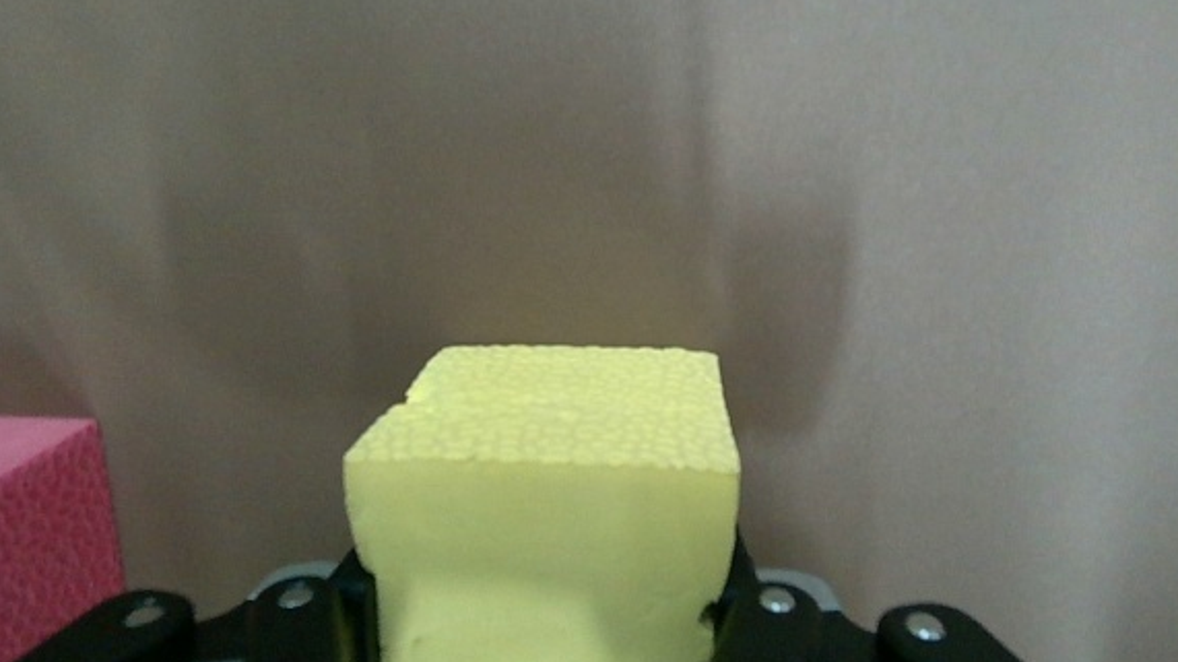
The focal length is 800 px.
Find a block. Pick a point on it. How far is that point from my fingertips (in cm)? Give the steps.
Where the fingertips would meet: at (562, 554), depth ≈ 16.4 cm
Block: at (545, 500), depth ≈ 11.3 cm
Forward = object depth - fingertip depth = 11.3 - 16.4 = -5.1 cm
Right of the fingertips ≈ 0.1 cm
Down from the fingertips ≈ -2.7 cm
Distance = sqrt(forward^2 + right^2 + down^2) = sqrt((-5.1)^2 + 0.1^2 + (-2.7)^2) = 5.8 cm
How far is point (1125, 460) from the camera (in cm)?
16.6
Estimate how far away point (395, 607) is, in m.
0.119
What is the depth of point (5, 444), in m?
0.176
